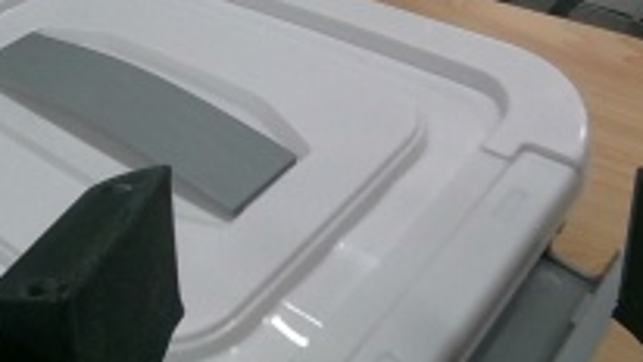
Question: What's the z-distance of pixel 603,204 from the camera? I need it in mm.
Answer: Somewhere near 324 millimetres.

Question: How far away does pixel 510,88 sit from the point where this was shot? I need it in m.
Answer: About 0.185 metres.

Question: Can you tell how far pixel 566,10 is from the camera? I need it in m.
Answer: Estimated at 1.612 metres.

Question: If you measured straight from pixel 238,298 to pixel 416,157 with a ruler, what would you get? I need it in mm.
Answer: roughly 61 millimetres

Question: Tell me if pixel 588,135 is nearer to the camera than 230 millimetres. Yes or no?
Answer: yes

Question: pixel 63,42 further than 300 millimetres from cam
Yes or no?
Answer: no

